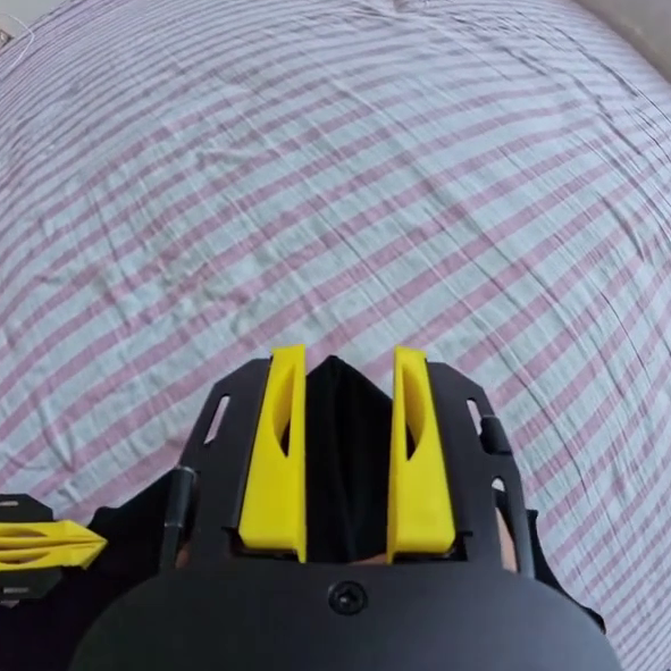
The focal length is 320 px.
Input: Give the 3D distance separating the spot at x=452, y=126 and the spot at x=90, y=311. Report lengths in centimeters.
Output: about 49.4 centimeters
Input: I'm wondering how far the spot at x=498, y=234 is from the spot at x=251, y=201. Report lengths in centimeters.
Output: about 27.4 centimeters
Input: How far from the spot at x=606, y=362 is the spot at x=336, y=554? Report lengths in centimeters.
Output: about 34.5 centimeters
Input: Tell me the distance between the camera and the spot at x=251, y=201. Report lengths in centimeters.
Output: about 32.2 centimeters
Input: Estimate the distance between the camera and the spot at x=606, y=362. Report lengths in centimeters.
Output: about 27.7 centimeters
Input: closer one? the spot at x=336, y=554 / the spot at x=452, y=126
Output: the spot at x=336, y=554
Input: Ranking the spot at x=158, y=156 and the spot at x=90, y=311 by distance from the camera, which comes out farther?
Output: the spot at x=158, y=156
